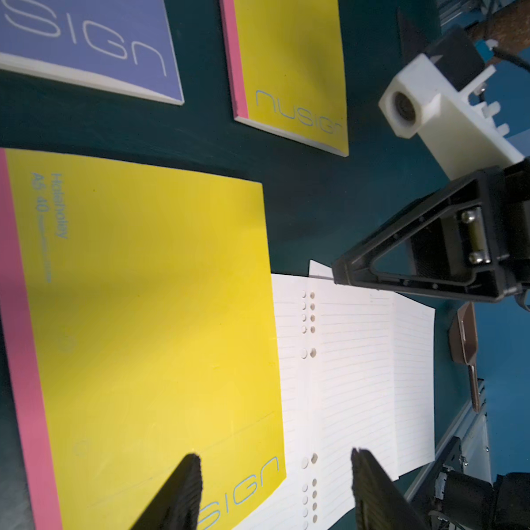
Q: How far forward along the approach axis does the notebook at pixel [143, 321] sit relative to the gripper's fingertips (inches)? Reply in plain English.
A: In the gripper's forward direction, the gap from the tips to the notebook at pixel [143, 321] measures 2.9 in.
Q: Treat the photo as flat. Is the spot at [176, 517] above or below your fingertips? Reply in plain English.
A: In the photo, the spot at [176, 517] is below the fingertips.
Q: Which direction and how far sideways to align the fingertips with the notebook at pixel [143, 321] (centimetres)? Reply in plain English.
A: Centering the tool tip on the notebook at pixel [143, 321] calls for a sideways translation of 7.5 cm to the left.
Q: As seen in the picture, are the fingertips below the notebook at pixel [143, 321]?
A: Yes.
